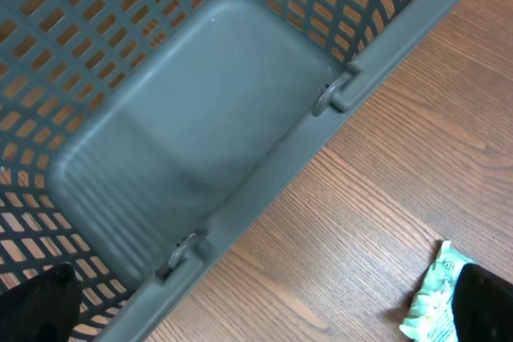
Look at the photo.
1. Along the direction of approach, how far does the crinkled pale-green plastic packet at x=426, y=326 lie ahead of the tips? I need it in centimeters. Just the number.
16.6
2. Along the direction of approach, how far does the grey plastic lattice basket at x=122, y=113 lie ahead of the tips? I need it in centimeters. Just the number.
35.8
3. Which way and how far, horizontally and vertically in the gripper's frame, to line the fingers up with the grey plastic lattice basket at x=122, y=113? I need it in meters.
left by 0.166, down by 0.066
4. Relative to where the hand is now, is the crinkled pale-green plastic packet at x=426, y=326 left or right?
right
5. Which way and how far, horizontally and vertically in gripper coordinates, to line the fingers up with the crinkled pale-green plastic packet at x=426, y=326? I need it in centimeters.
right by 17.7, down by 22.7
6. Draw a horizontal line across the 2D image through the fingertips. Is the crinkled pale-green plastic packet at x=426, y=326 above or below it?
below
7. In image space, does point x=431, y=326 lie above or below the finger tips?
below
